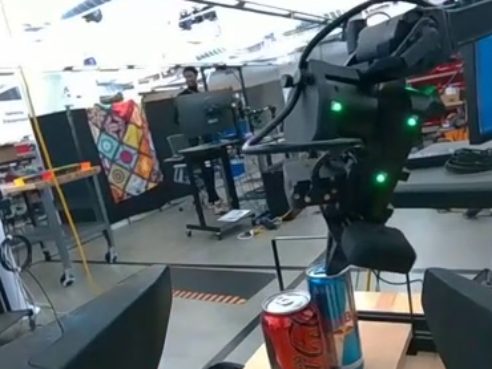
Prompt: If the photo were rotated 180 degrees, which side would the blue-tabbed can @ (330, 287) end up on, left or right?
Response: left

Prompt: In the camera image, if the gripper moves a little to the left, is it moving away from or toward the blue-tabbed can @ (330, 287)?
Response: away from

